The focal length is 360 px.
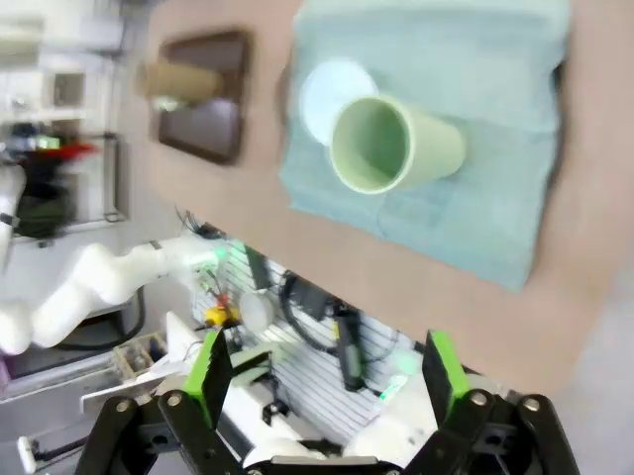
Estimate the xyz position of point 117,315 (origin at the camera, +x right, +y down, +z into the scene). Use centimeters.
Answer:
(-307.2, 104.1, 482.7)

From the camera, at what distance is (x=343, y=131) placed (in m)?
0.321

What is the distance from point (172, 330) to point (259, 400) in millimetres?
522

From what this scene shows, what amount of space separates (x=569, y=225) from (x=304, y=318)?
2.135ft

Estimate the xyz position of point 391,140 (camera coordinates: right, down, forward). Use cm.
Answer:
(8.2, -11.9, 38.1)

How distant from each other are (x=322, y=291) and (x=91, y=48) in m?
4.086

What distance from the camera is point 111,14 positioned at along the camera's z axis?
2974mm

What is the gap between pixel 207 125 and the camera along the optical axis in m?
0.738

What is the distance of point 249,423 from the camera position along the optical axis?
1049 millimetres

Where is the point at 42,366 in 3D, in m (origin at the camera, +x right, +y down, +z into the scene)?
(-3.221, 1.395, 3.124)

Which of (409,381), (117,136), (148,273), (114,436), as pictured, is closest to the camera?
(114,436)

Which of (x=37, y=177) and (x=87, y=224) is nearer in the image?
(x=37, y=177)

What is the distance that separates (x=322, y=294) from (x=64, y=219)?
396.9cm

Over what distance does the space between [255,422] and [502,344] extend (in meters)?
0.866

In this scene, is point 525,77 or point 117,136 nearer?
point 525,77

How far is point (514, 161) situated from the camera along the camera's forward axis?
13.68 inches

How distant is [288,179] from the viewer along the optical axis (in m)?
0.561

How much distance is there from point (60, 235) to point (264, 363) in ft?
13.149

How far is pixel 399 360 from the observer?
683 millimetres

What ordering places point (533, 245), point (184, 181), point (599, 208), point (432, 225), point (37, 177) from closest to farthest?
point (599, 208)
point (533, 245)
point (432, 225)
point (184, 181)
point (37, 177)

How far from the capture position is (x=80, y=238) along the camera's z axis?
12.365 feet

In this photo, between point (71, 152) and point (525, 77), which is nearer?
point (525, 77)

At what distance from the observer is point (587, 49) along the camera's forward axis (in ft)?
0.867
